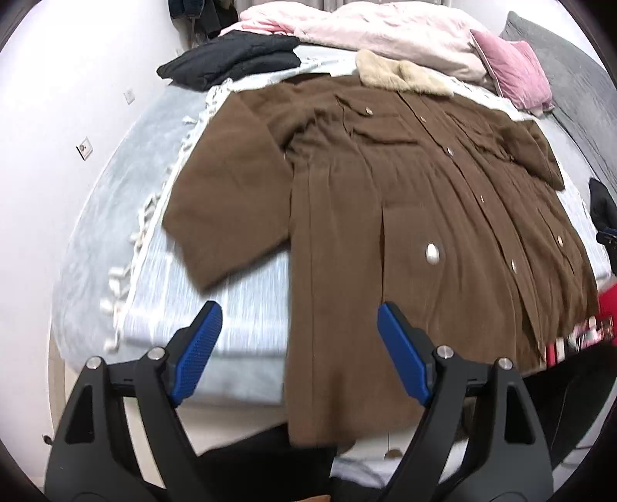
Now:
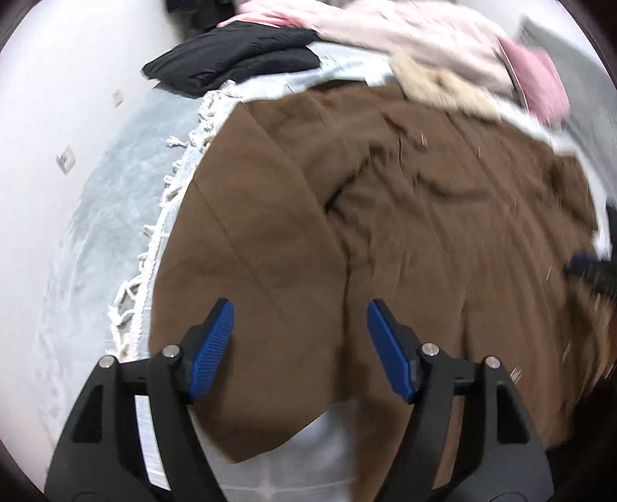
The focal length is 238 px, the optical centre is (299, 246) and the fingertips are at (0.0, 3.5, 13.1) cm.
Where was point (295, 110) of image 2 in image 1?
[271, 95]
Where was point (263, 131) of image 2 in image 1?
[248, 109]
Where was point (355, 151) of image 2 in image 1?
[306, 116]
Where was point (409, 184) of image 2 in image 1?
[345, 134]
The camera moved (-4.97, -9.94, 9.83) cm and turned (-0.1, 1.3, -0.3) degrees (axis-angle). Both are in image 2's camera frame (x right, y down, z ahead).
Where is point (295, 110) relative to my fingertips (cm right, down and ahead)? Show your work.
Same point in image 1: (271, 95)
Lens distortion: too large to triangulate
Depth by eye ≈ 25.0 cm
Right of the camera ≈ -0.5 cm
Down from the camera ≈ -16.1 cm
Offset = (right, down, depth) − fingertips = (-0.5, -16.1, 25.0) − (0.0, 3.5, 13.1) = (-0.5, -19.6, 11.9) cm
Between the fingers? no
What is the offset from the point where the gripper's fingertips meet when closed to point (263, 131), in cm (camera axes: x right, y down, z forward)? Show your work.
Same point in image 1: (248, 109)
Lens distortion: too large to triangulate
Depth by eye ≈ 20.2 cm
Right of the camera ≈ -3.4 cm
Down from the camera ≈ -10.6 cm
Offset = (right, down, depth) − fingertips = (-3.4, -10.6, 20.2) − (0.0, 3.5, 13.1) = (-3.4, -14.1, 7.1) cm
Between the fingers? no
